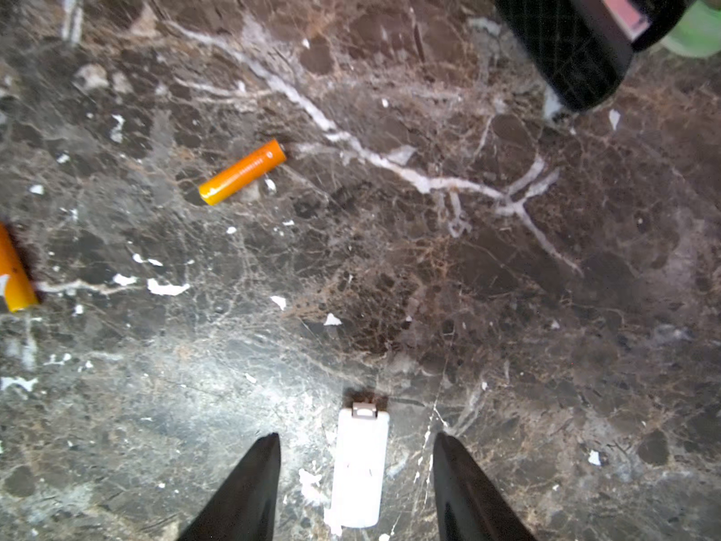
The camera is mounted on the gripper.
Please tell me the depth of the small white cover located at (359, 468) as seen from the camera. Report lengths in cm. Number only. 14.9
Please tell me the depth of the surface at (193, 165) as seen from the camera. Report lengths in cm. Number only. 15.1
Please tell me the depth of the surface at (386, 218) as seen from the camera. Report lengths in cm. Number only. 15.2
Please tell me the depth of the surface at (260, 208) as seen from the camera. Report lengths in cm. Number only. 15.2
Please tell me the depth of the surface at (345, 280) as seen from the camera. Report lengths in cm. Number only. 15.3
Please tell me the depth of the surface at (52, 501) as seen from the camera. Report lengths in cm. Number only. 15.5
